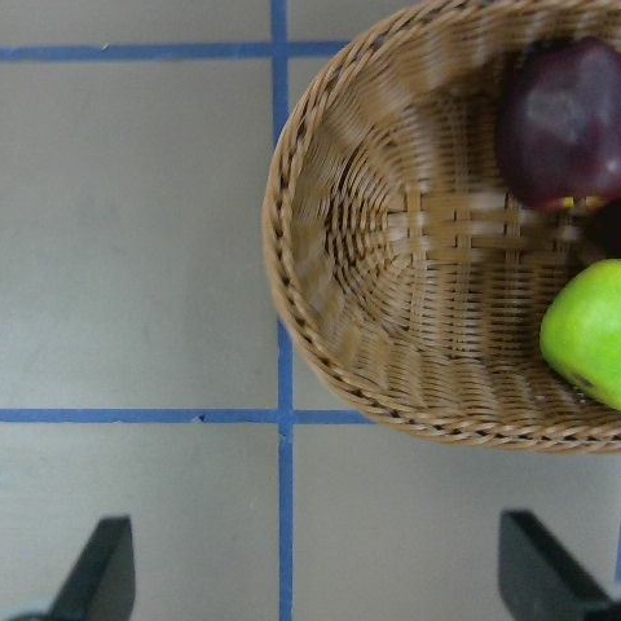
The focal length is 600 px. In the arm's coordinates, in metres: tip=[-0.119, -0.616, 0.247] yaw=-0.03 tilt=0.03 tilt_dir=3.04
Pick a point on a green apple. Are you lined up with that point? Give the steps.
Green apple: pixel (611, 324)
Spot straight below the gripper: (297, 357)
Gap right in the image ≈ 0.167 m
Gap up in the image ≈ 0.029 m
Image right, in the arm's axes = (cos(yaw), sin(yaw)) = (cos(-0.03), sin(-0.03)) = (1.000, -0.030)
Image up, in the arm's axes = (-sin(yaw), cos(yaw)) = (0.030, 1.000)
Move = gap right × image right + gap up × image up = 0.167 × (1.000, -0.030) + 0.029 × (0.030, 1.000) = (0.168, 0.024) m
New position = tip + move = (-0.119, -0.616) + (0.168, 0.024) = (0.049, -0.592) m
Distance to move = √(0.168² + 0.024²) = 0.170 m
Lined up (within 0.02 m)? 0.170 ≥ 0.02, so no
